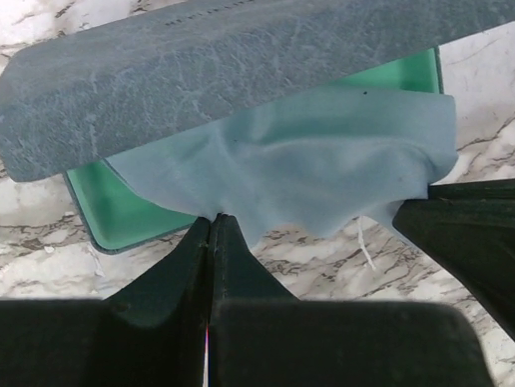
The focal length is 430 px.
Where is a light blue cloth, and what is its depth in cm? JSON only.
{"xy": [319, 158], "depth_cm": 14.9}
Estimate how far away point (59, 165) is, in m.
0.092
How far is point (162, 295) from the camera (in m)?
0.080
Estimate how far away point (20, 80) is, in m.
0.100
